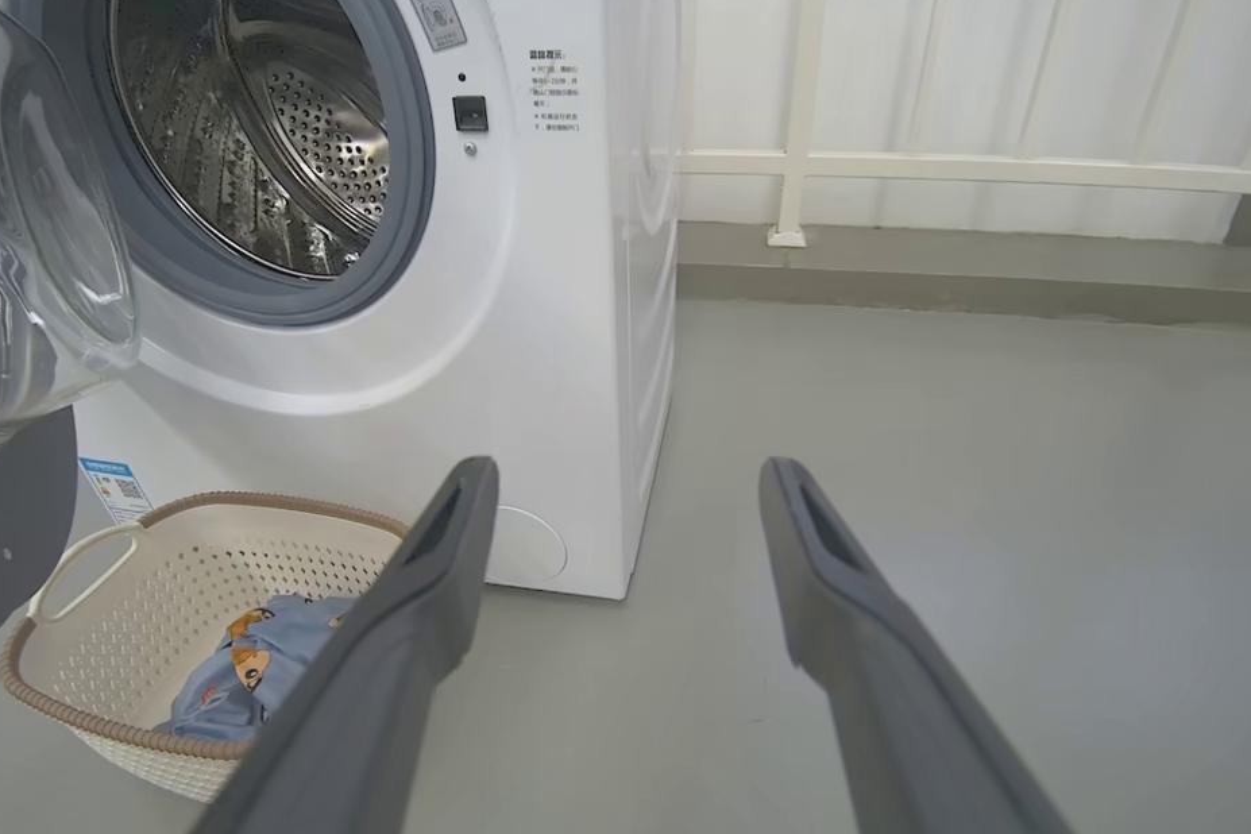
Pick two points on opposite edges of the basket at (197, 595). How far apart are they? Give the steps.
Physical size ≈ 22.8 cm
Opposite edges: (88, 744), (272, 496)
Size in the image = √((272 - 88)² + (744 - 496)²) = 309 px
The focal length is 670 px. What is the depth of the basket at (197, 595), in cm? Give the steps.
Depth = focal length × physical size / size in the image = 670 × 22.8 / 309 = 49.4 cm
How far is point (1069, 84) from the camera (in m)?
1.050
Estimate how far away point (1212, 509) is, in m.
0.710
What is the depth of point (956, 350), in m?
1.043
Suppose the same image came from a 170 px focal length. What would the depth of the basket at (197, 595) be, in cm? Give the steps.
Depth = focal length × physical size / size in the image = 170 × 22.8 / 309 = 12.5 cm
